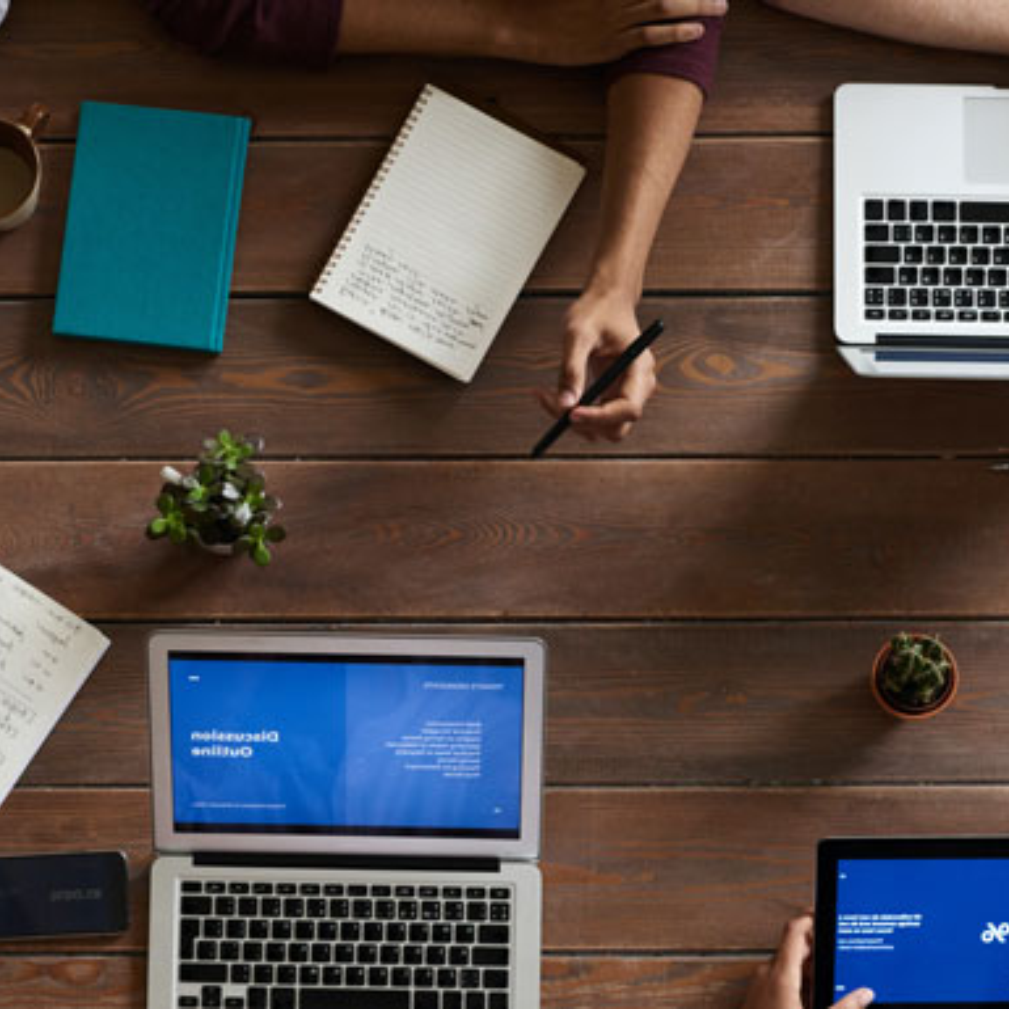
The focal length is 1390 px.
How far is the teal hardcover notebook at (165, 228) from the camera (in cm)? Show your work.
Endpoints: (165, 108), (136, 345)
Actual span ≈ 27.6 cm
Span in the image = √((165 - 136)² + (345 - 108)²) = 239 px
Depth = focal length × actual span / span in the image = 1390 × 27.6 / 239 = 160.5 cm
